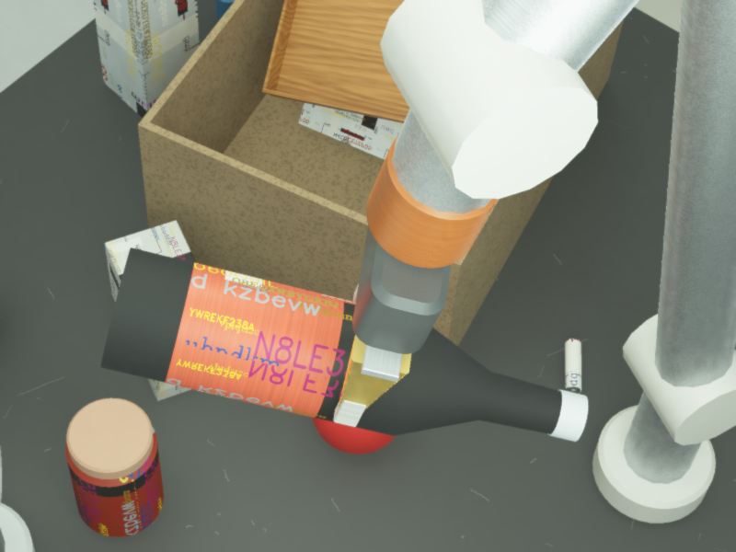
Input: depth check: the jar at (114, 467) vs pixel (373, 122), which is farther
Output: pixel (373, 122)
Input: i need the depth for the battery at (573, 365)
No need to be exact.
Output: approx. 140 cm
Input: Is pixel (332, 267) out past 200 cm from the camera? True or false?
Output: false
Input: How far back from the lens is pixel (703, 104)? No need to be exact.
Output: approx. 89 cm
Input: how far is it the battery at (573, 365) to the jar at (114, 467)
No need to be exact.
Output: approx. 43 cm
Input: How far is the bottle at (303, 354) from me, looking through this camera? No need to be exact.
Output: approx. 95 cm
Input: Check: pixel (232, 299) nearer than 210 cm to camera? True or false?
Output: true
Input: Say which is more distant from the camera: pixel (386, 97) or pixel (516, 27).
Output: pixel (386, 97)
